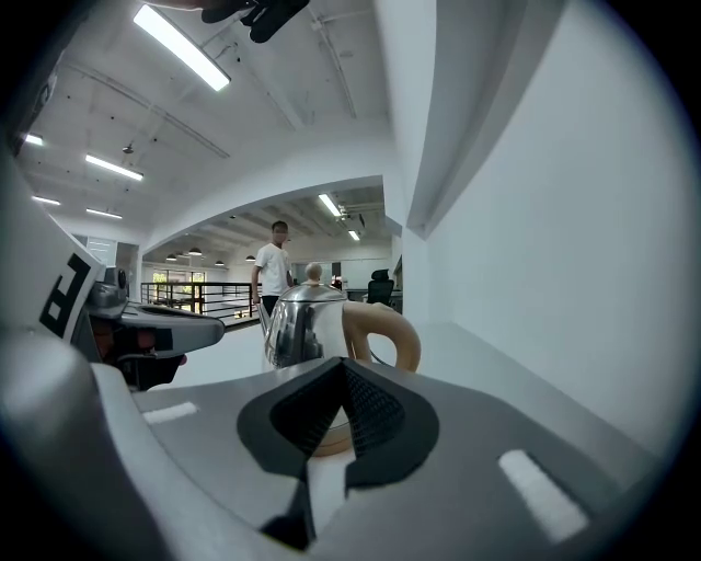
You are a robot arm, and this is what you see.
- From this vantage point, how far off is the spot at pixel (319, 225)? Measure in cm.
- 508.5 cm
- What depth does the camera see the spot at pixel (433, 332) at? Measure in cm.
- 62.0 cm
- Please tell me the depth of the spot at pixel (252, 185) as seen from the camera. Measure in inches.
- 79.4 in
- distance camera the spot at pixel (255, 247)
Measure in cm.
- 513.7 cm
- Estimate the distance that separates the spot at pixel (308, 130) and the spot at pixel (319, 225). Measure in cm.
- 331.1 cm
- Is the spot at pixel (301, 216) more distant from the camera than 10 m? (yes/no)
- no
